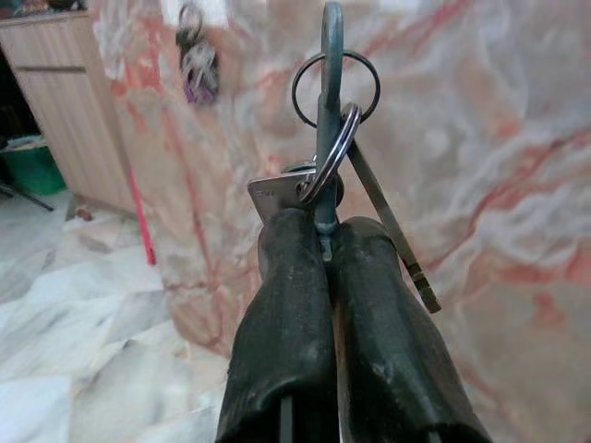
depth of the spot at (x=140, y=311)
In mm, please. 1229 mm
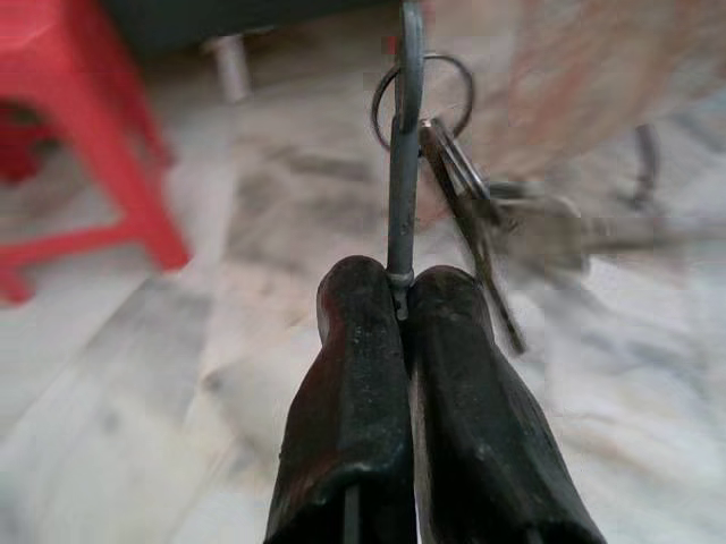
depth of the spot at (x=424, y=294)
In mm, please. 89 mm
